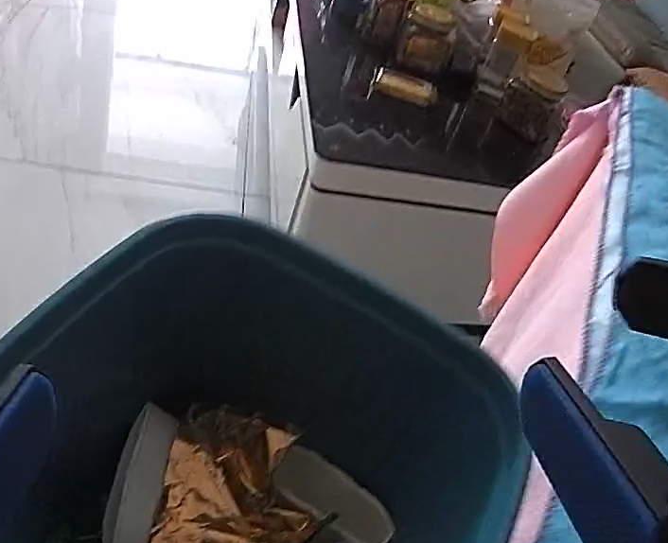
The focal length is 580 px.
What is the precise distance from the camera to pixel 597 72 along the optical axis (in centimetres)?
171.6

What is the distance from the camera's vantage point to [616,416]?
0.174 m

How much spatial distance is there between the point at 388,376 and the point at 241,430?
85mm

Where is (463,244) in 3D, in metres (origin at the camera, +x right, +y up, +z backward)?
(0.198, 0.039, -0.877)

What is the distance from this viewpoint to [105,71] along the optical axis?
1450mm

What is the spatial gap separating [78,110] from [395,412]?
51.88 inches

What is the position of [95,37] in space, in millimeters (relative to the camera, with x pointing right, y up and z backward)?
(-724, 704, -1560)

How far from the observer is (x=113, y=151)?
4.079 feet

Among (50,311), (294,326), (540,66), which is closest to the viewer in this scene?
(50,311)

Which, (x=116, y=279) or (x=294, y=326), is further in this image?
(x=294, y=326)

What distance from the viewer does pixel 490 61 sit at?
0.935m

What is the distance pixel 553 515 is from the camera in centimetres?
16.7

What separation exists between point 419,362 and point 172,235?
11.8cm

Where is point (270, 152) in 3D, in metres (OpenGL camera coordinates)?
(-0.148, 0.275, -1.329)

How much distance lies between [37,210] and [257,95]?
0.738 meters

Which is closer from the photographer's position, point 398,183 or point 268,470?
point 268,470

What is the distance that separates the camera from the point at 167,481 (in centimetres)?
28.1

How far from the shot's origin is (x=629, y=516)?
0.234 ft

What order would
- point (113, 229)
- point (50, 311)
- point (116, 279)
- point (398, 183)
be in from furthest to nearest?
point (113, 229)
point (398, 183)
point (116, 279)
point (50, 311)

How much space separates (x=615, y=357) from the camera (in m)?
0.197

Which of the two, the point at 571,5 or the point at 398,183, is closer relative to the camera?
the point at 398,183

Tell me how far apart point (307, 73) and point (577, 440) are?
2.856 feet

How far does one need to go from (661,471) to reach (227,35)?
1888mm
